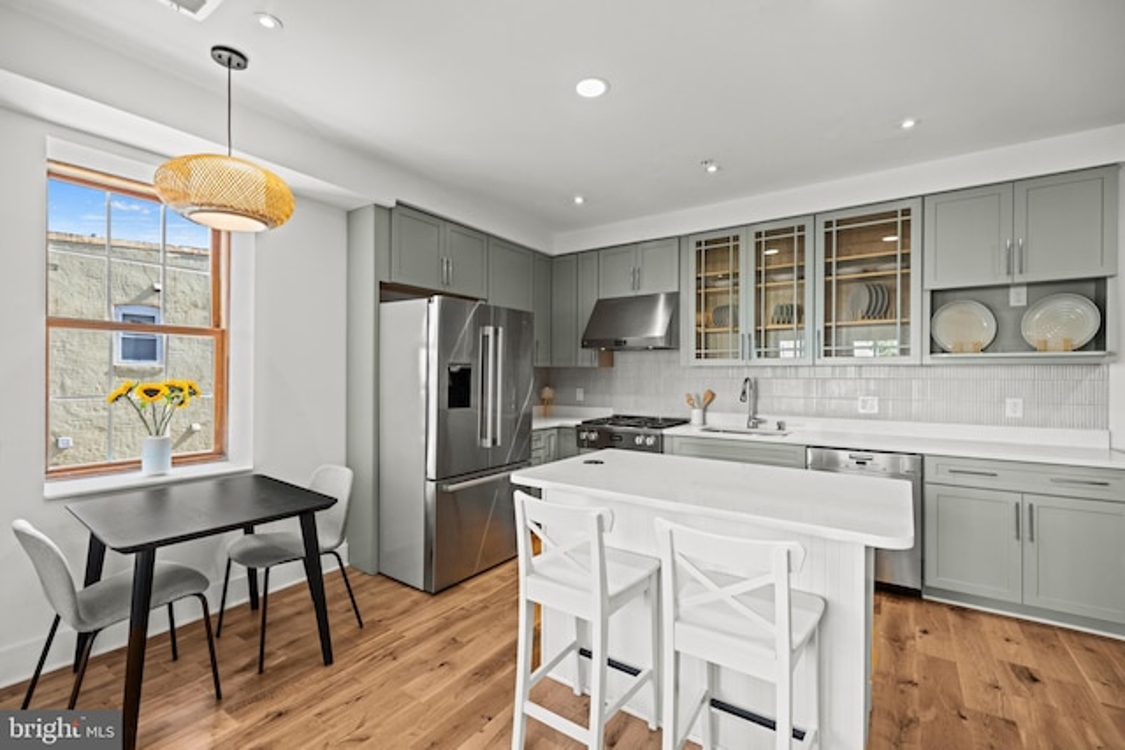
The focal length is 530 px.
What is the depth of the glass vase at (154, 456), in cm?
273.6
